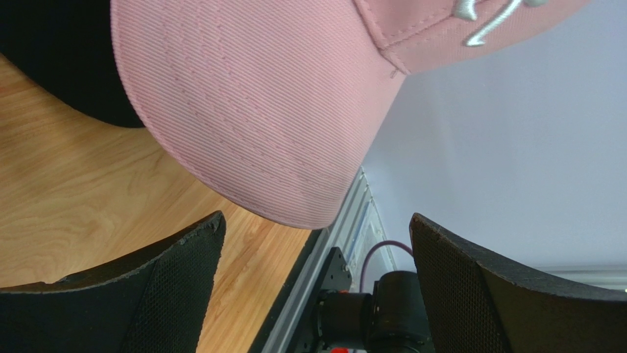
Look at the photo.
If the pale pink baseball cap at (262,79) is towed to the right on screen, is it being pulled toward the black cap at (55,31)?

no

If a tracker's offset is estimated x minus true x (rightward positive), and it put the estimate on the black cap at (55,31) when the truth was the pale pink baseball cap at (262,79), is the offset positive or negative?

negative

